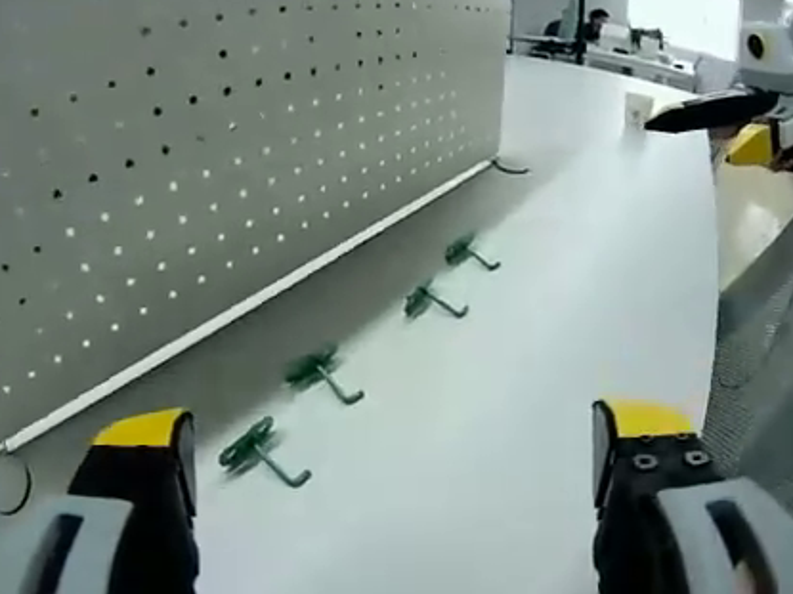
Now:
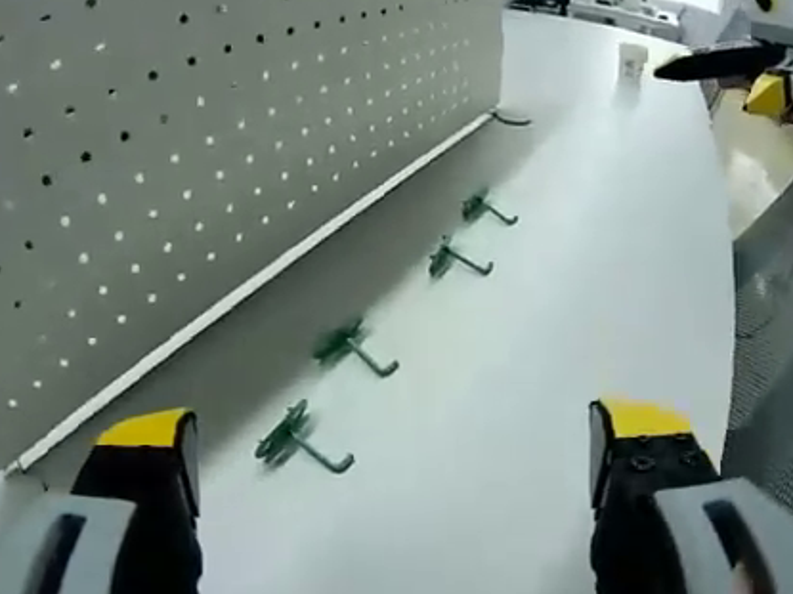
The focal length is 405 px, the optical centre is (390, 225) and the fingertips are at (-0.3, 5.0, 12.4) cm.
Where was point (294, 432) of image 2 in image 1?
[257, 445]
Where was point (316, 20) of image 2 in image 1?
[314, 66]
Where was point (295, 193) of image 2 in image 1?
[285, 228]
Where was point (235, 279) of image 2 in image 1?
[222, 303]
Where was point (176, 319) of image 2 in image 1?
[164, 334]
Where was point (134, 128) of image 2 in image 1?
[138, 157]
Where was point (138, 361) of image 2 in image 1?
[126, 368]
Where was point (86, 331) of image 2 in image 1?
[82, 333]
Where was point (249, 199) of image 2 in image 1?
[241, 230]
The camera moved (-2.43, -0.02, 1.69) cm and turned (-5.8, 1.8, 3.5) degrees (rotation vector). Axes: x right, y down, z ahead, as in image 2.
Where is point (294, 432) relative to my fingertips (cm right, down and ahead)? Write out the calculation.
Match in image 1: (257, 445)
Lens distortion: too large to triangulate
Depth ≈ 20.3 cm
Right of the camera ≈ -5.4 cm
Down from the camera ≈ 11.7 cm
From the fingertips = (right, down, depth) − fingertips = (-5.4, 11.7, 20.3) − (-0.3, 5.0, 12.4) = (-5.1, 6.7, 7.9) cm
Between the fingers? no
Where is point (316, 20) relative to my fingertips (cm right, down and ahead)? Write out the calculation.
Match in image 1: (314, 66)
Lens distortion: large, but it mostly cancels out here
Corrected for the turn = (314, 66) rotated by (5.8, -1.8, -3.5) degrees = (285, 21)
Disparity in x = 285 − 316 = -31 px
Pixels from centre = 285 − 390 = -105 px
Depth = (focal length × move right − pixels from centre × move ahead) ÷ disparity = (405 × (-2.43) − (-105) × 1.69) ÷ (-31) = (-984.15 − (-177.45)) ÷ (-31) = -806.7 ÷ (-31) = 26.0 cm
Right of the camera ≈ -5.3 cm
Down from the camera ≈ -14.7 cm
From the fingertips = (right, down, depth) − fingertips = (-5.3, -14.7, 26.0) − (-0.3, 5.0, 12.4) = (-5.0, -19.7, 13.6) cm
Between the fingers? no
